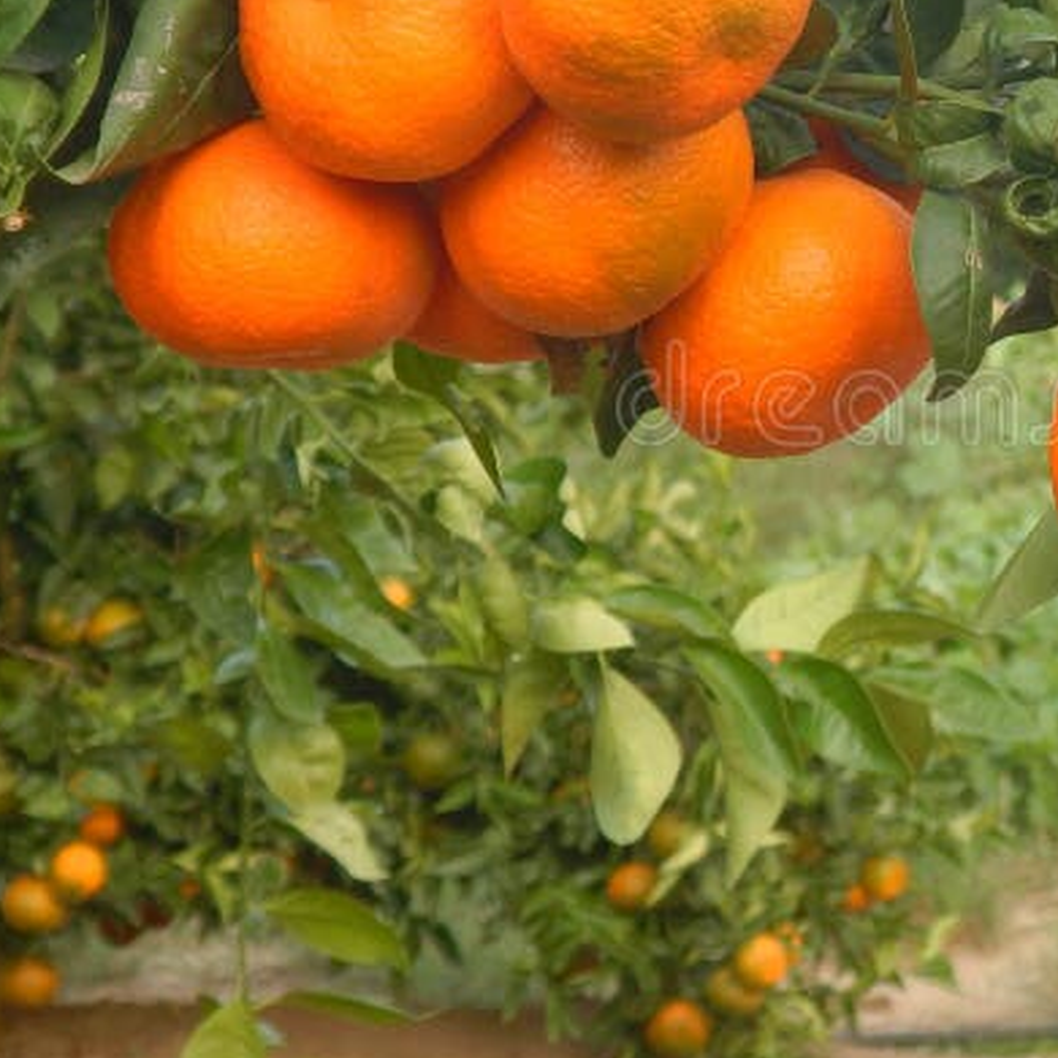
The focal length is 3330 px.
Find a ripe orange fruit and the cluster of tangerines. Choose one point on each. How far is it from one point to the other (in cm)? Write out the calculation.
Ripe orange fruit: pixel (378, 20), depth ≈ 63.8 cm
Cluster of tangerines: pixel (541, 120), depth ≈ 66.9 cm
Difference across the image ≈ 3.1 cm
Depth difference = 66.9 - 63.8 = 3.1 cm
Total distance = √(difference across the image² + depth difference²) = √(3.1² + 3.1²) = 4.4 cm
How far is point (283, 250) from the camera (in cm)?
67.5
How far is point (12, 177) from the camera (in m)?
0.667
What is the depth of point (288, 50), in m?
0.652
